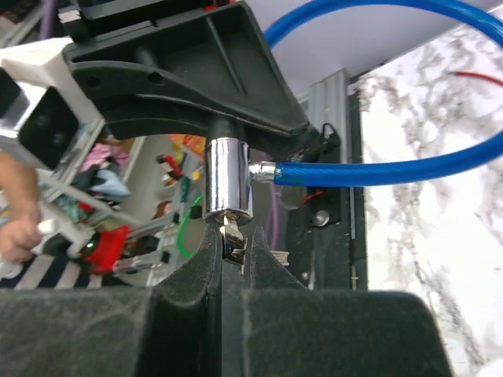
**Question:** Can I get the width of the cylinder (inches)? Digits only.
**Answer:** 0.8

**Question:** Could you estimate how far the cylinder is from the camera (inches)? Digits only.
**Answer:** 5.4

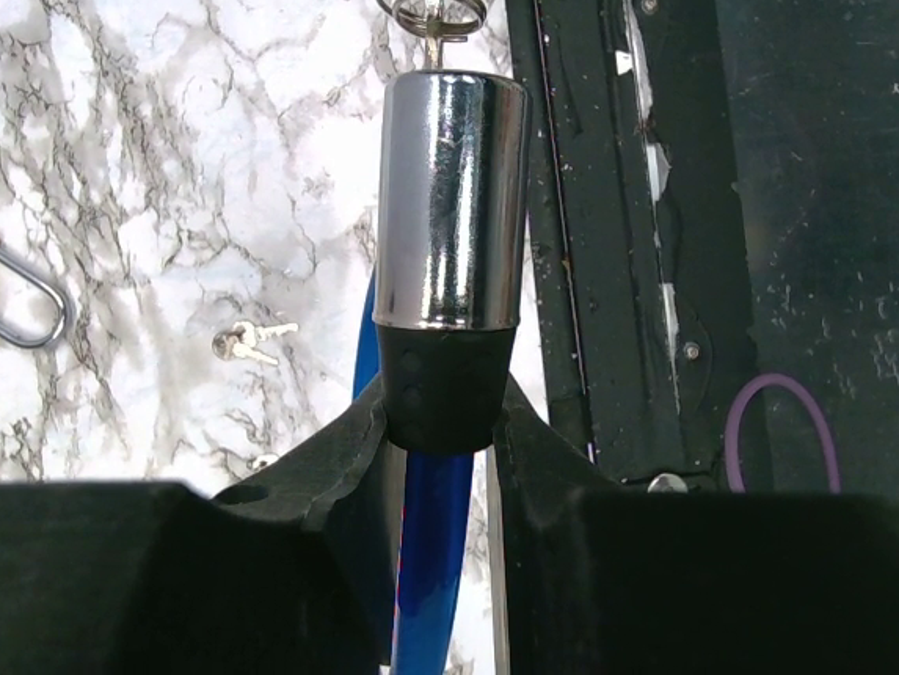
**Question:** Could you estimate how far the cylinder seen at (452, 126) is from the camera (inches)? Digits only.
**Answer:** 3.6

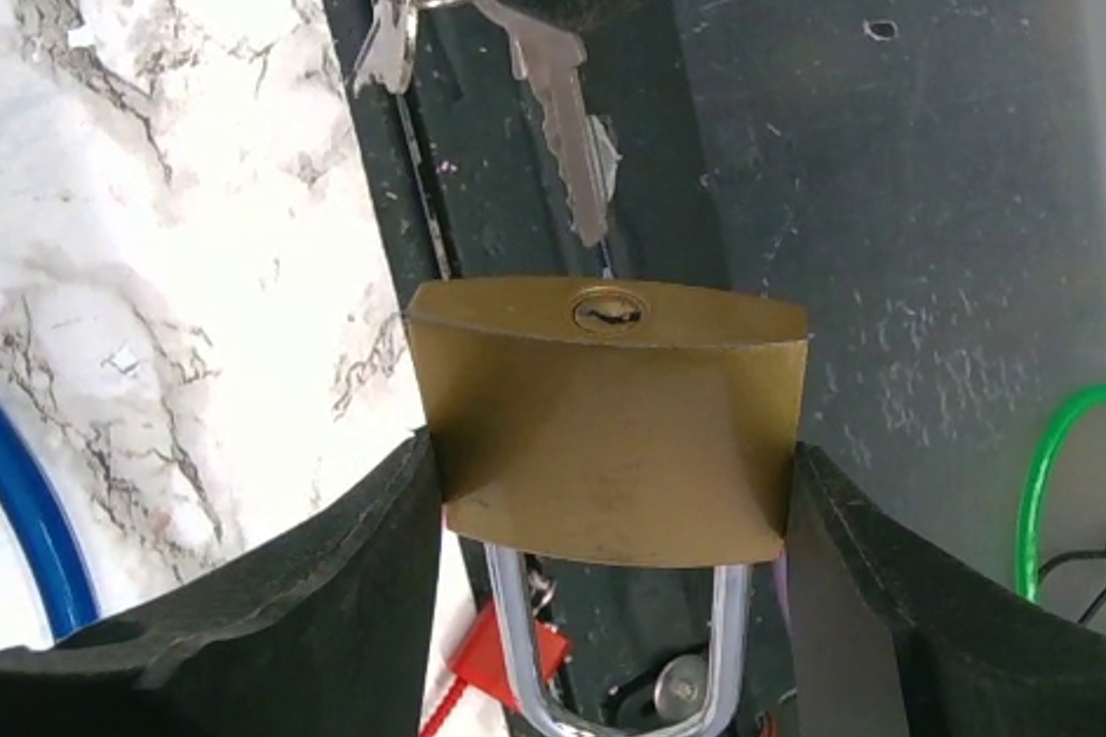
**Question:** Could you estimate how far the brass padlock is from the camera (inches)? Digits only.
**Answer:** 5.1

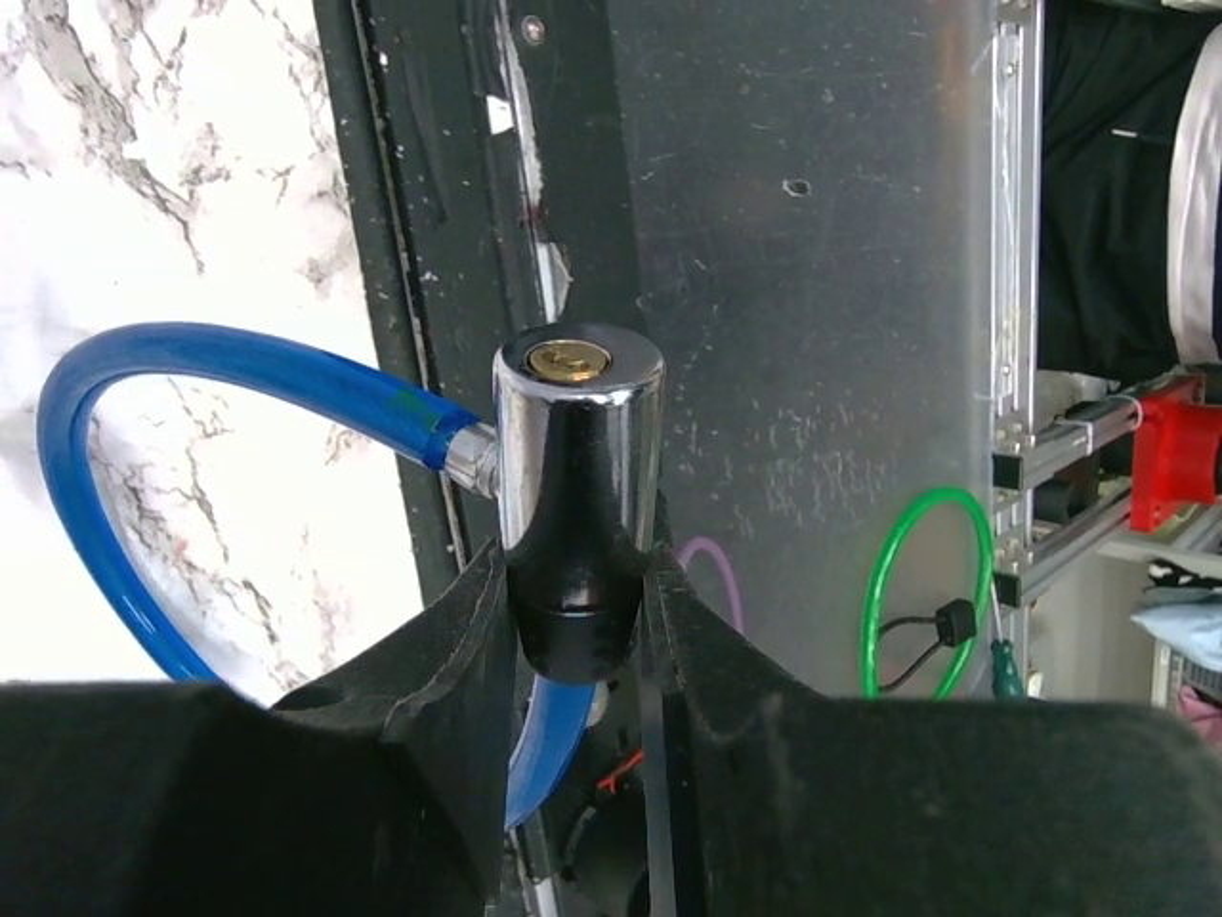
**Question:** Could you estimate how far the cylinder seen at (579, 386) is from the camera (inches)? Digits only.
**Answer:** 3.9

